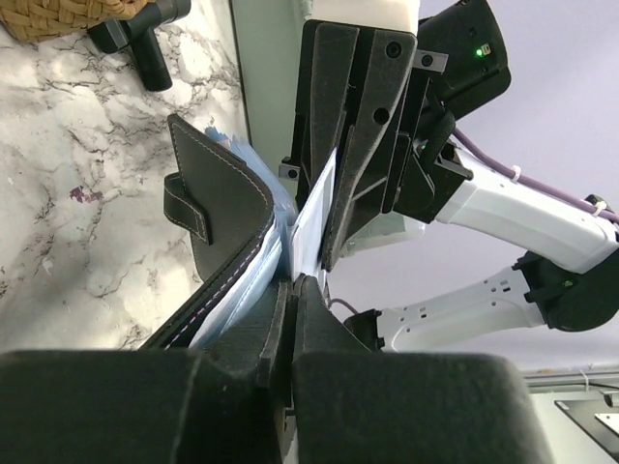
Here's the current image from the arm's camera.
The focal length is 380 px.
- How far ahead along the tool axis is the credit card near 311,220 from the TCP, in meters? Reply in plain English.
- The approach-axis offset between the TCP and the credit card near 311,220 is 0.017 m.
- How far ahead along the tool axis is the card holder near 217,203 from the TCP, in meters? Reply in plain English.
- The approach-axis offset between the TCP and the card holder near 217,203 is 0.028 m.
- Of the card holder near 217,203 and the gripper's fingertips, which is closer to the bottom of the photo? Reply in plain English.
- The gripper's fingertips are nearer the bottom of the photo than the card holder near 217,203.
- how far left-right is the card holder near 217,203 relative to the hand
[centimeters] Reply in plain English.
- The left/right gap between the gripper fingers and the card holder near 217,203 measures 3.2 cm to the left.
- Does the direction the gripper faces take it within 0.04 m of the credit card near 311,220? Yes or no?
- Yes
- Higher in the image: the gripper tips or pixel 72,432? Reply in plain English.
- The gripper tips are higher in the image.
